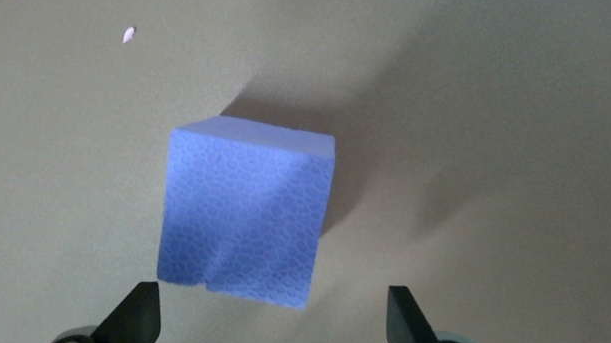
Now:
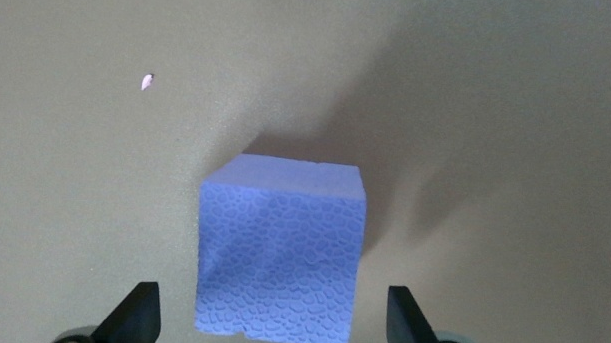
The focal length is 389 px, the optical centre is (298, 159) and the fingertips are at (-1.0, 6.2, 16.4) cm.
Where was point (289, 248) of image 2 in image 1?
[255, 202]
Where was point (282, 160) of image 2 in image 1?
[260, 124]
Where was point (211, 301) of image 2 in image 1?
[174, 250]
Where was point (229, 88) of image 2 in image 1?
[212, 48]
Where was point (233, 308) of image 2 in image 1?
[196, 259]
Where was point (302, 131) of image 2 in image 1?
[284, 101]
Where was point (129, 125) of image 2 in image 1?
[108, 78]
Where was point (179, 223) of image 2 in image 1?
[152, 181]
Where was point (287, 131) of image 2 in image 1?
[268, 98]
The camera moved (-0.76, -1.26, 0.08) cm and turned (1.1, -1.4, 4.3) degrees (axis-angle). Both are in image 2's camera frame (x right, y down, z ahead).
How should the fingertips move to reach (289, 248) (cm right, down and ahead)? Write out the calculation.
Same point in image 1: (255, 202)
Lens distortion: small
Without the rotation = (255, 202) rotated by (-1.1, 1.4, -4.3) degrees = (268, 212)
Disparity in y = 212 − 248 = -36 px
Pixels from centre = 212 − 159 = 53 px
Depth = (focal length × move down − pixels from centre × move ahead) / disparity = (389 × (-1.26) − 53 × 0.08) / (-36) = (-490.14 − 4.24) / (-36) = -494.38 / (-36) = 13.7 cm
Right of the camera = (x − centre x) × depth / focal length = (289 − 298) × 13.7 / 389 = -0.3 cm
Down from the camera = (y − centre y) × depth / focal length = (248 − 159) × 13.7 / 389 = 3.1 cm
Offset = (right, down, depth) − fingertips = (-0.3, 3.1, 13.7) − (-1.0, 6.2, 16.4) = (0.7, -3.1, -2.7) cm
Would closing now pinch that exact spot? no
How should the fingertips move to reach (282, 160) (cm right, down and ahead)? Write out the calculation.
Same point in image 1: (260, 124)
Lens distortion: small
Without the rotation = (260, 124) rotated by (-1.1, 1.4, -4.3) degrees = (267, 134)
Disparity in y = 134 − 160 = -26 px
Pixels from centre = 134 − 159 = -25 px
Depth = (focal length × move down − pixels from centre × move ahead) / disparity = (389 × (-1.26) − (-25) × 0.08) / (-26) = (-490.14 − (-2)) / (-26) = -488.14 / (-26) = 18.8 cm
Right of the camera = (x − centre x) × depth / focal length = (282 − 298) × 18.8 / 389 = -0.8 cm
Down from the camera = (y − centre y) × depth / focal length = (160 − 159) × 18.8 / 389 = 0.0 cm
Offset = (right, down, depth) − fingertips = (-0.8, 0.0, 18.8) − (-1.0, 6.2, 16.4) = (0.2, -6.2, 2.4) cm
Would closing now pinch that exact spot? no
